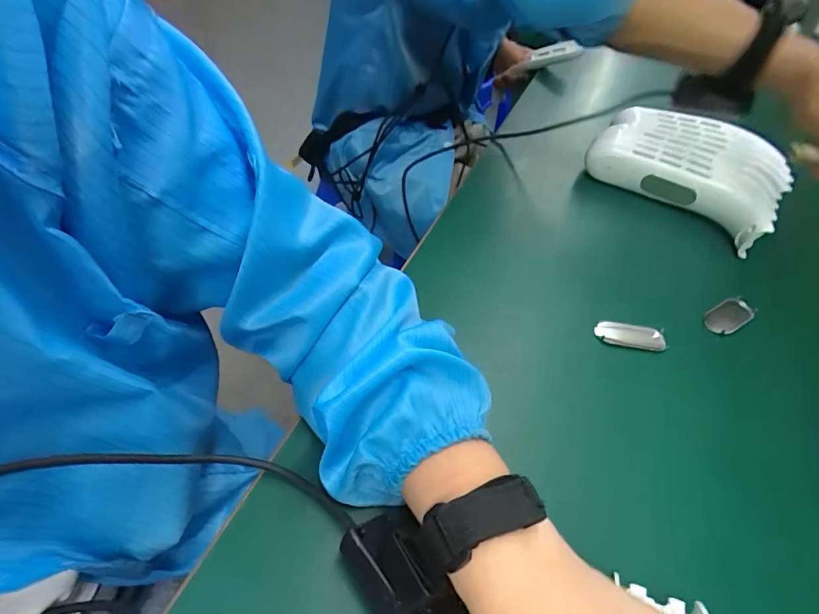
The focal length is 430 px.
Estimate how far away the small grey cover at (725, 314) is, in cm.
38.7
